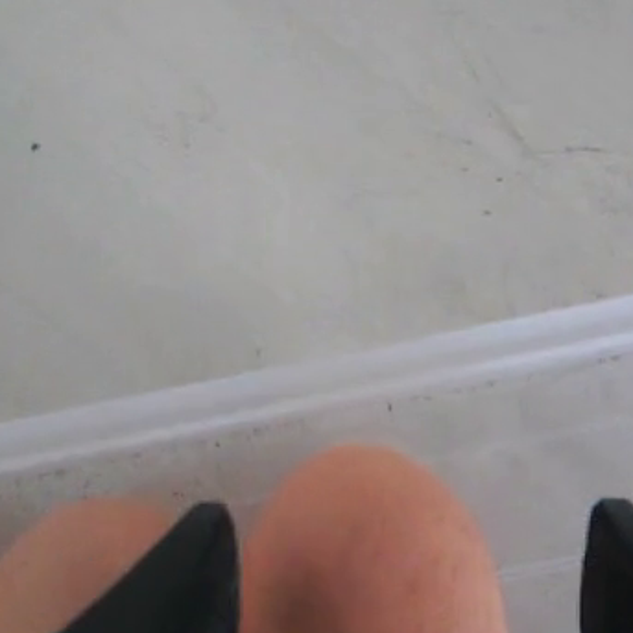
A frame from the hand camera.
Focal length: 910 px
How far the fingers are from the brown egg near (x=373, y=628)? about 14 millimeters
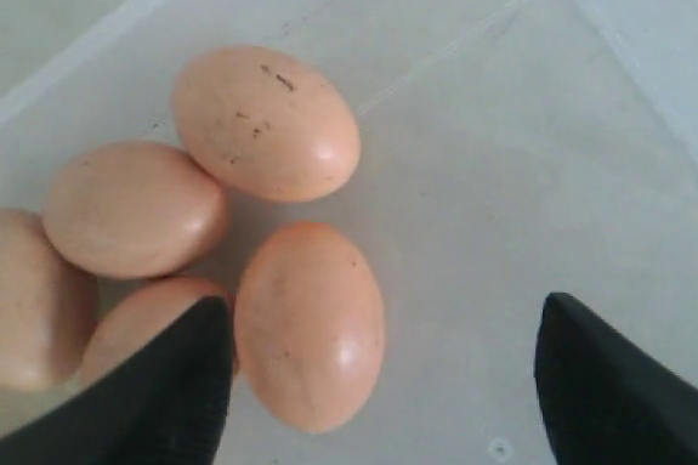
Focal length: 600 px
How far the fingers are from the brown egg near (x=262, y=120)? about 67 millimeters
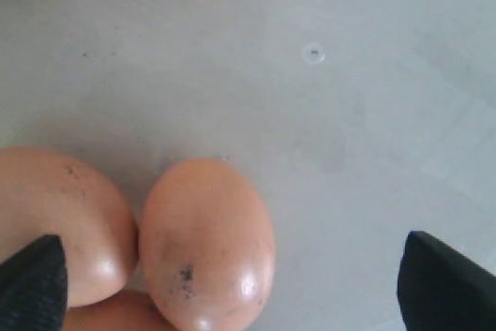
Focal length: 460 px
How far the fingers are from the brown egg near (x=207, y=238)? about 10 millimeters
